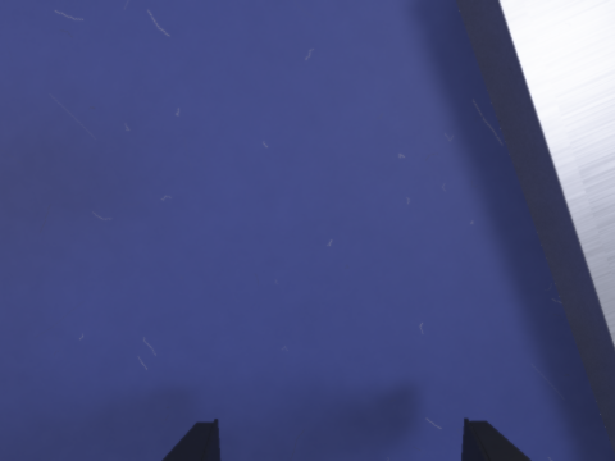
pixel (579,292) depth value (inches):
5
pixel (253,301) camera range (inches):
6
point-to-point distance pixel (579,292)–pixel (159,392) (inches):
5
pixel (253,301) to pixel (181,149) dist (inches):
2
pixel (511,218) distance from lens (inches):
6
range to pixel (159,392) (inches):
6
